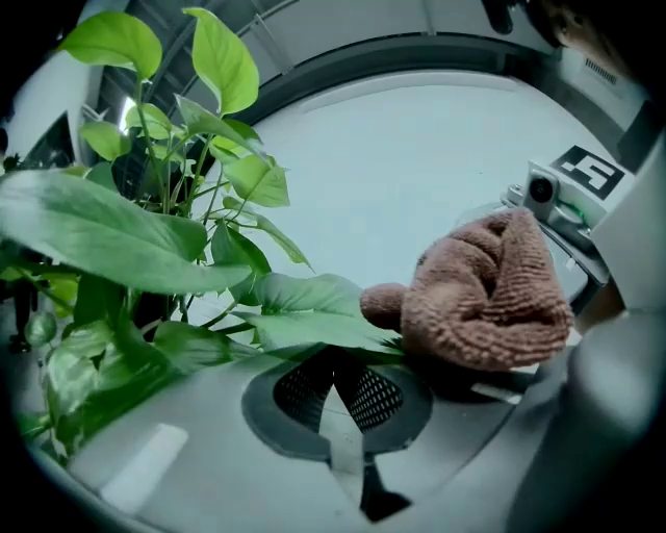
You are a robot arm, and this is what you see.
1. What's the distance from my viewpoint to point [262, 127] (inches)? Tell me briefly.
From where the picture was taken, point [262, 127] is about 51.7 in away.
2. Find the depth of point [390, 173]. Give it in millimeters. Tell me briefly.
The distance between the lens and point [390, 173] is 449 mm.
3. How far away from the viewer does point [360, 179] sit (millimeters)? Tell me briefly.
In this image, the depth of point [360, 179] is roughly 485 mm.
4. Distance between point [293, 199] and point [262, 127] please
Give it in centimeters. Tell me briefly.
A straight line from point [293, 199] to point [262, 127] would be 158.5 cm long.
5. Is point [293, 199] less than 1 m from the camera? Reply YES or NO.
YES
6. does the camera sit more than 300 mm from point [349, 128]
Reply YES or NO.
YES
